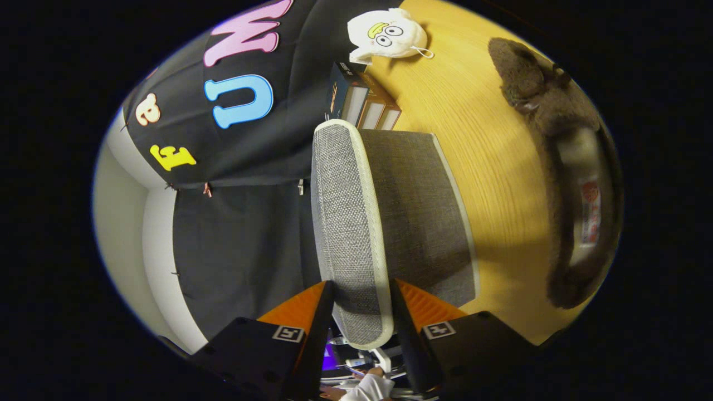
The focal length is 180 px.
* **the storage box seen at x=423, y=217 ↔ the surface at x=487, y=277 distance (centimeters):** 14.0
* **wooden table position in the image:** x=495, y=161
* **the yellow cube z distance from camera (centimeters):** Not in this picture.
